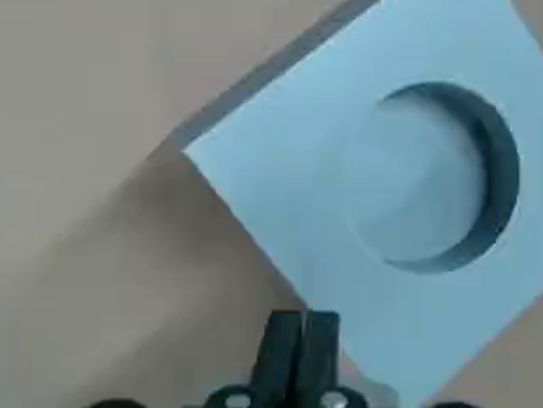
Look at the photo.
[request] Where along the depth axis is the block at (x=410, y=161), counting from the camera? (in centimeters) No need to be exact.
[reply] It's 18 centimeters away.
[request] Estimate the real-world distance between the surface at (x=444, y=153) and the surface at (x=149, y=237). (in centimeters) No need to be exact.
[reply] approx 11 centimeters
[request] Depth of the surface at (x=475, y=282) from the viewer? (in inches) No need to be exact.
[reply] It's 7 inches away.
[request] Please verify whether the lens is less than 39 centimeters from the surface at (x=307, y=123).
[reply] yes
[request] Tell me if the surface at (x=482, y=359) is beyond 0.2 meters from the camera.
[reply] yes
